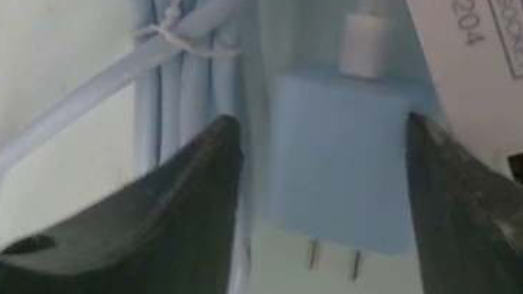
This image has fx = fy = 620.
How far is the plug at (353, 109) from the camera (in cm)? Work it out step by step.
True span ≈ 5.9 cm
Edge pixels: (330, 242), (371, 14)
Apparent span = √((371 − 330)² + (242 − 14)²) = 232 px
Distance from the camera = focal length × true span ÷ apparent span = 620 × 5.9 ÷ 232 = 15.8 cm
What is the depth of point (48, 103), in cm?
21.4
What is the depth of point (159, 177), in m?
0.102
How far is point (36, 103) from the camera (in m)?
0.215
